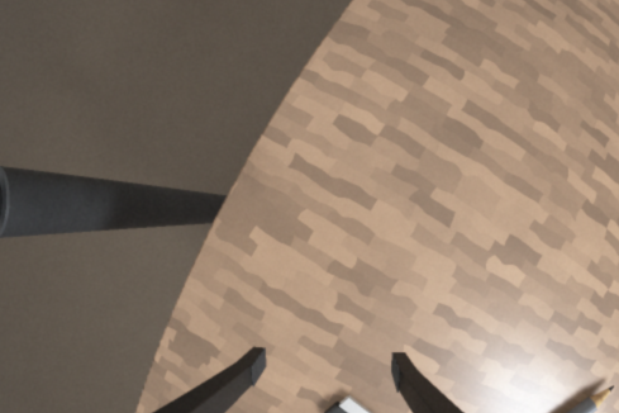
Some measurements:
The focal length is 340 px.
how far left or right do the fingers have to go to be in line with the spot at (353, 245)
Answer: right: 1.3 cm
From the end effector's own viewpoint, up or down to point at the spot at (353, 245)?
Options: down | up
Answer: up
